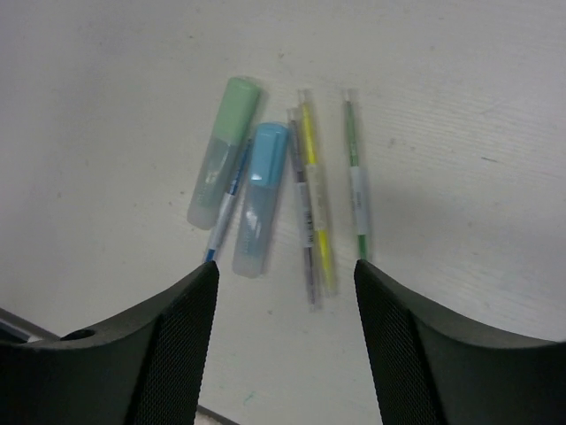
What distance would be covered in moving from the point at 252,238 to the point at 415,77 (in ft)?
0.536

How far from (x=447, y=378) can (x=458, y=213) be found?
0.631 ft

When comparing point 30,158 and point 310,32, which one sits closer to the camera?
point 310,32

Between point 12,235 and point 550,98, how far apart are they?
476 mm

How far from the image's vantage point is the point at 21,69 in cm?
31.8

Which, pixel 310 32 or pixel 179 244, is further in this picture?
pixel 179 244

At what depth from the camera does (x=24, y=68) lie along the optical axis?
1.040 feet

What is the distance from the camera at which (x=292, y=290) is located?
27.6 cm

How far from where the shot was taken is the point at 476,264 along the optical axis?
0.235m

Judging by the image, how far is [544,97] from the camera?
210 millimetres

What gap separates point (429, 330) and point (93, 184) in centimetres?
32.4

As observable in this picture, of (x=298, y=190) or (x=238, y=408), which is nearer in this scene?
(x=298, y=190)

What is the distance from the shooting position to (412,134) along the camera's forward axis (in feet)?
0.767

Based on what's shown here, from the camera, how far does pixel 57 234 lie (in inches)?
13.24

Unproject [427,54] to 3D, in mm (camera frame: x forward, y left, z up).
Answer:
(224, -89, 106)

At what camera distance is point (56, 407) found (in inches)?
2.05

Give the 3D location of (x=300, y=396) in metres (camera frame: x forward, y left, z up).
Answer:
(0.289, -0.008, -0.149)

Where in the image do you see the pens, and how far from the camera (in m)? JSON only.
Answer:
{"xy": [305, 204], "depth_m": 0.257}
